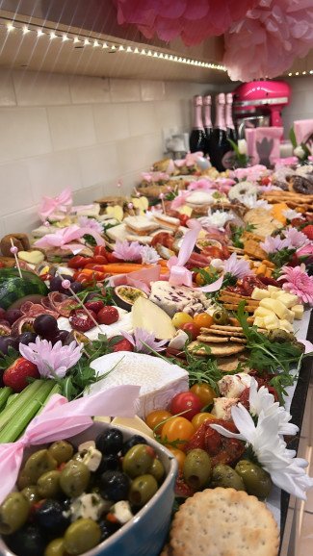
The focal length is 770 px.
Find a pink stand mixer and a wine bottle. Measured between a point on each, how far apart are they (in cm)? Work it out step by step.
Pink stand mixer: at (260, 104), depth ≈ 325.2 cm
Wine bottle: at (221, 138), depth ≈ 313.9 cm
Offset in the image plane ≈ 23.9 cm
Depth offset = 325.2 - 313.9 = 11.3 cm
Total distance = √(offset in the image plane² + depth offset²) = √(23.9² + 11.3²) = 26.4 cm
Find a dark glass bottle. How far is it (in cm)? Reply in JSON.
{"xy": [197, 128], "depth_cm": 317.0}
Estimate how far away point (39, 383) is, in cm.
147.6
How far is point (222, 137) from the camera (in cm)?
313.6
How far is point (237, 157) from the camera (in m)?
2.974
